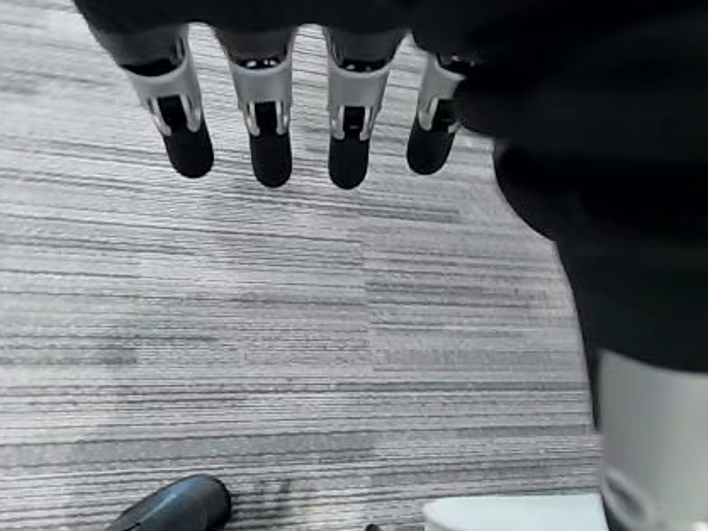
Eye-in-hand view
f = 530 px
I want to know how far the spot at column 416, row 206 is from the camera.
77.8 cm

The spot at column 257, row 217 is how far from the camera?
69.7 cm

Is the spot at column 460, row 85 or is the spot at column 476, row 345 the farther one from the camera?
The spot at column 476, row 345

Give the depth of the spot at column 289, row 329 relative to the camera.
65.0 cm

